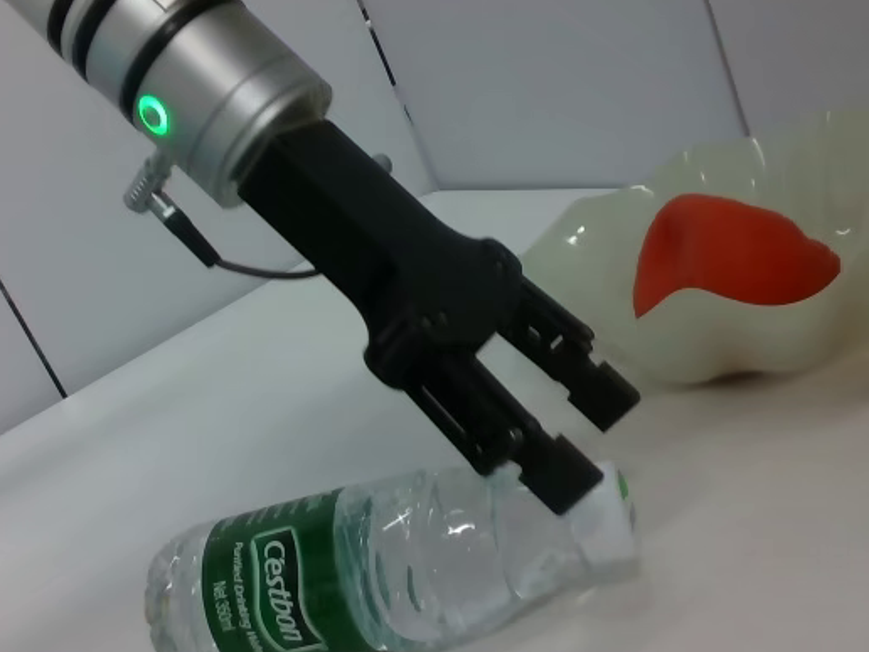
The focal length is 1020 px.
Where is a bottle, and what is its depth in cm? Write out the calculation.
Position in the image: (366, 587)
Opposite edges: (148, 622), (632, 515)
Size in the image = √((632 − 148)² + (622 − 515)²) = 496 px
Actual size ≈ 17.5 cm
Distance = focal length × actual size ÷ size in the image = 1020 × 17.5 ÷ 496 = 36.0 cm
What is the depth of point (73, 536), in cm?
58.7
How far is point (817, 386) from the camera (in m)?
0.409
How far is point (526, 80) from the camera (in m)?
0.775
